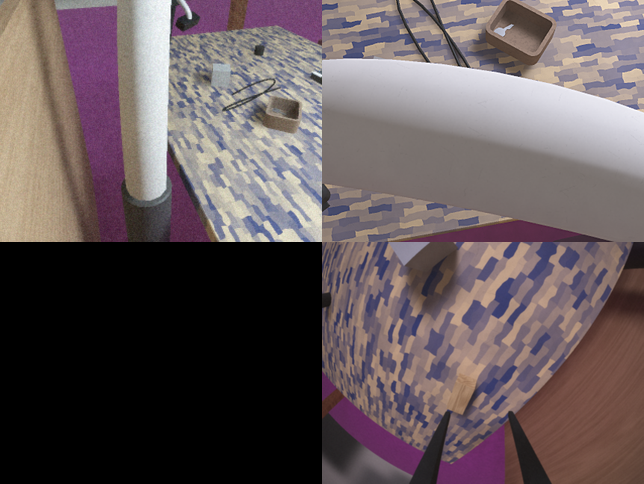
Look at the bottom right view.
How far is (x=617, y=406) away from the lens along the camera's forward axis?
0.681 feet

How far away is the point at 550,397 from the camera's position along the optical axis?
46.5 cm

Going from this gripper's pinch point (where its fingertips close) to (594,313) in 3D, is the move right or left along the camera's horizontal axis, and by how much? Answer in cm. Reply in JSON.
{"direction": "right", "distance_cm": 15.9}

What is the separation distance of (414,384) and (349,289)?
22.9 cm

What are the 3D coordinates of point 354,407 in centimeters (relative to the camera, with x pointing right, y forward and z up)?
(-212.6, 156.9, -72.8)

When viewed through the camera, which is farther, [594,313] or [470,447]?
[470,447]

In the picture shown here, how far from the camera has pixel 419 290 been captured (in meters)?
0.158

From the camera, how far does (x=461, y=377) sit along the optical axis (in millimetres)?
197

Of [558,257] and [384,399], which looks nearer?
[558,257]

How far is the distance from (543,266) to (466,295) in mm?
103

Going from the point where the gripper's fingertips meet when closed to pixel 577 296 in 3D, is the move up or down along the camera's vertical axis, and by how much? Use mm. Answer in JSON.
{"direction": "up", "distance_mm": 130}

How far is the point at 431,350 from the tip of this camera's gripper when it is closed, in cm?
12.2

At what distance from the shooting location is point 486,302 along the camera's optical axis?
160 mm

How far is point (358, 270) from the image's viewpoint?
5.51 inches

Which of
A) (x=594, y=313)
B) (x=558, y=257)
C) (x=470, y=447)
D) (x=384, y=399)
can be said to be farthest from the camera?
(x=470, y=447)

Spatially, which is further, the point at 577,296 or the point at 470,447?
the point at 470,447

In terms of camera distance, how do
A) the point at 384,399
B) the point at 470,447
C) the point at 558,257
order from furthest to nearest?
the point at 470,447 → the point at 384,399 → the point at 558,257

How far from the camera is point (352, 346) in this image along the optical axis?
0.206 metres

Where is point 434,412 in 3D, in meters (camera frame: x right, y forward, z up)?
(-0.094, 0.249, -0.094)

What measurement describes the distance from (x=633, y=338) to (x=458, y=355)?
44.0 centimetres

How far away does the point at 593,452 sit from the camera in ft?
0.665

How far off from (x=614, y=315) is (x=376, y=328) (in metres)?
0.640

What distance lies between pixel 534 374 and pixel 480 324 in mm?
105

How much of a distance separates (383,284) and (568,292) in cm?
26.1

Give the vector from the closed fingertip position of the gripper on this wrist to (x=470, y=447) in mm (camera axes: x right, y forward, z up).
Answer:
(-26, 176, -157)

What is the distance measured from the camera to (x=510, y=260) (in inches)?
5.30

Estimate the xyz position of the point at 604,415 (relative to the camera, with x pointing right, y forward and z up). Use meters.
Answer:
(0.289, 0.232, -0.124)
